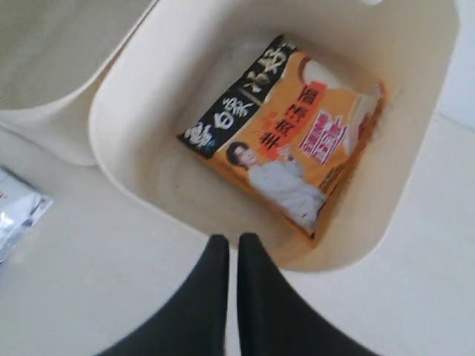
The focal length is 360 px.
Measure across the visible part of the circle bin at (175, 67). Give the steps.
True size ≈ 18.1 cm
Edge pixels: (130, 42), (417, 152)
Size in the image = √((417 − 130)² + (152 − 42)²) = 307 px
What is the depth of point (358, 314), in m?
0.314
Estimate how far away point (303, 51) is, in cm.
38.5
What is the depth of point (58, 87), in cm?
36.1
